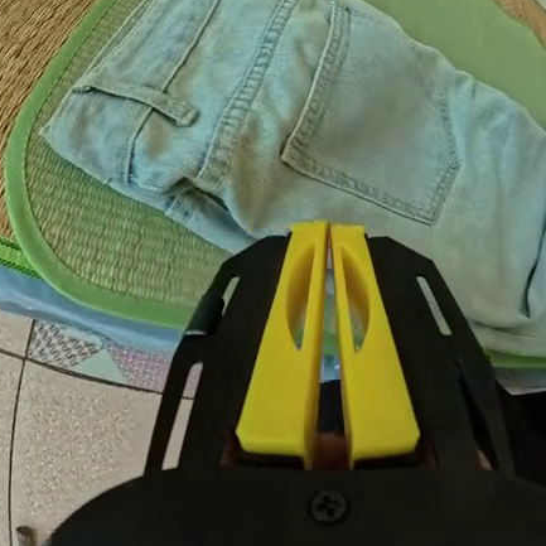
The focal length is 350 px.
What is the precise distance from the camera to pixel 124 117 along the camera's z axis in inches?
8.29

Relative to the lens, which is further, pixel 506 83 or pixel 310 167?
pixel 506 83

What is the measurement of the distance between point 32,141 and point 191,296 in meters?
0.157

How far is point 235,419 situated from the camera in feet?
0.230

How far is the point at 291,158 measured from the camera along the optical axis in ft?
0.808

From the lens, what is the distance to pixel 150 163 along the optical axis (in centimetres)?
21.0

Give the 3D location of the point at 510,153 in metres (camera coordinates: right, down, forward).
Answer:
(0.292, -0.147, 0.359)

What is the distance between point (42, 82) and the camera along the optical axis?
0.714ft

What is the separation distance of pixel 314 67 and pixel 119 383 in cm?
73.4

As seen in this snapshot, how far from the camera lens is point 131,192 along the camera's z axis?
0.728 feet

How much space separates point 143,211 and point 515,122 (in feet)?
1.447

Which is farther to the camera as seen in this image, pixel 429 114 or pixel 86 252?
pixel 429 114

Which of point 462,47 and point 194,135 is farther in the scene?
point 462,47

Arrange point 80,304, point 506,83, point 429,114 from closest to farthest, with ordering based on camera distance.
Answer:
point 80,304 < point 429,114 < point 506,83

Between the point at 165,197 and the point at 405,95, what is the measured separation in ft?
0.836

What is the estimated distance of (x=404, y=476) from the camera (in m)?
0.052

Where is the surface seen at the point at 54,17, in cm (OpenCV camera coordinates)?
(-20.1, -21.2, 23.0)

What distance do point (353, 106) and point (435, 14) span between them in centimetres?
36.8

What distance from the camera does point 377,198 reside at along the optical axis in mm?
289

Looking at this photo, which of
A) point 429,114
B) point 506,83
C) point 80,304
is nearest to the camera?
point 80,304

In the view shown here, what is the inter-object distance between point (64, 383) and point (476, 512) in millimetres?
849

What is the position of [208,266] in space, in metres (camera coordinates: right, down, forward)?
(-0.044, -0.004, 0.241)

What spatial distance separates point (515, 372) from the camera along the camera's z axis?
13.08 inches
